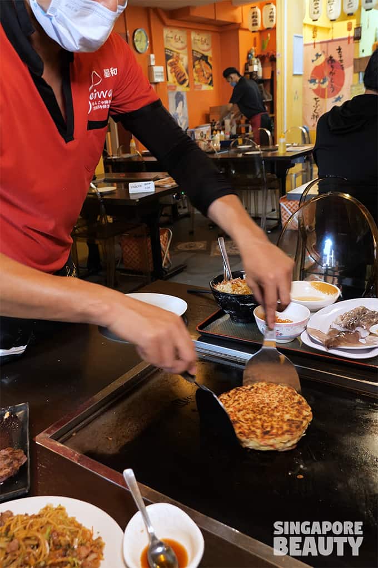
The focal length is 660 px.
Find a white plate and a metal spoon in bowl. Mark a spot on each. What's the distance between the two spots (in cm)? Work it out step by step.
White plate: pixel (162, 302), depth ~ 153.7 cm
Metal spoon in bowl: pixel (225, 259), depth ~ 156.5 cm
Gap in the image plane ~ 17.7 cm
Depth gap = 156.5 - 153.7 = 2.8 cm
Distance = sqrt(gap in the image plane**2 + depth gap**2) = sqrt(17.7**2 + 2.8**2) = 17.9 cm
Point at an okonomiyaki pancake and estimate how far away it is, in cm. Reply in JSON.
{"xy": [267, 415], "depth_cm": 119.9}
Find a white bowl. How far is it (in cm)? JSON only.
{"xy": [285, 328], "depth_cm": 137.2}
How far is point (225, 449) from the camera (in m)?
1.150
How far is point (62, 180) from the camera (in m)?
1.426
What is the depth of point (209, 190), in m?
1.432
